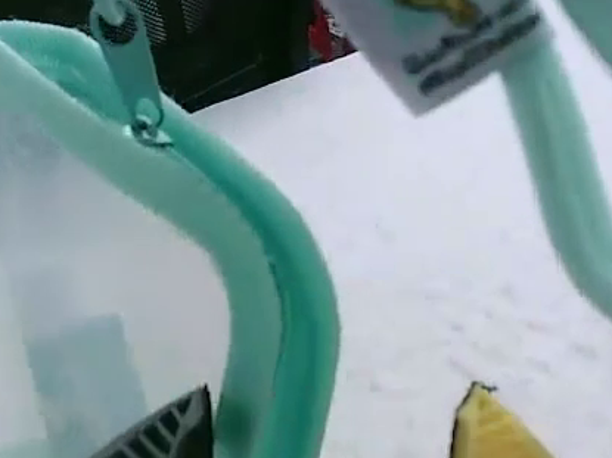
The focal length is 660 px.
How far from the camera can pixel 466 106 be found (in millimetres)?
475

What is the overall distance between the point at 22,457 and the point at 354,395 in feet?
0.508

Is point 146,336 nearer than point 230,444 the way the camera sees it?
No

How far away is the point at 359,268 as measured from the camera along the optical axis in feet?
1.225

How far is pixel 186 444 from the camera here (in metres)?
0.113

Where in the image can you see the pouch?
(75, 305)

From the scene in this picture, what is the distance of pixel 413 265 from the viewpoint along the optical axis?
1.213 ft

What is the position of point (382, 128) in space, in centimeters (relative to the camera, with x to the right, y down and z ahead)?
(5.2, -6.8, 47.0)

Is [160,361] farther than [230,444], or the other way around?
[160,361]

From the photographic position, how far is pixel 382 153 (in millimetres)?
448

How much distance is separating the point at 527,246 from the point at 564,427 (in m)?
0.111

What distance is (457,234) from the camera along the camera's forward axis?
15.07 inches

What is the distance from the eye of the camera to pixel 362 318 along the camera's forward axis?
34.6cm

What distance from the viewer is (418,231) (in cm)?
38.9

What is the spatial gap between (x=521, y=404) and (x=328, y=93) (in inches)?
11.50

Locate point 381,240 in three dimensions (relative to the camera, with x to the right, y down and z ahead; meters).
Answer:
(0.043, 0.007, 0.388)

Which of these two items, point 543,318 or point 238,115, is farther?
point 238,115

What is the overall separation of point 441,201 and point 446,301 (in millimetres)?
79
